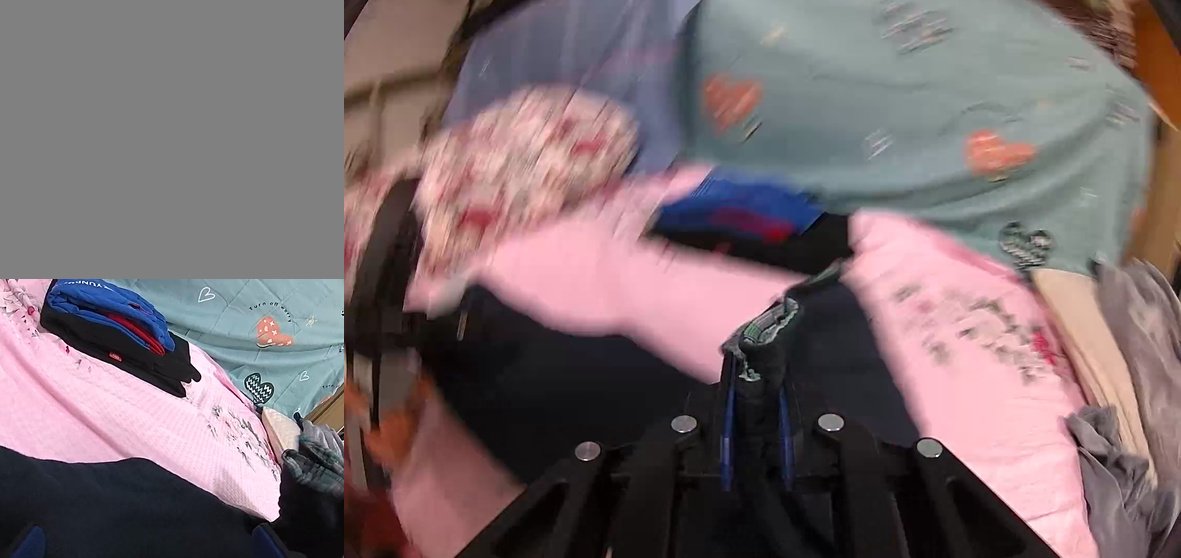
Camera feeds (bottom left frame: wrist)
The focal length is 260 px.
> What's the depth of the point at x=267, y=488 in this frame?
478 mm.
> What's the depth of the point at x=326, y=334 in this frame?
780 mm.
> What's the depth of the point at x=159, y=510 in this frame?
183 mm.
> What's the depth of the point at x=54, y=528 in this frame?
118 mm.
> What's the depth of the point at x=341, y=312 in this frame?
732 mm.
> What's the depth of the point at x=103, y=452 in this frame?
215 mm.
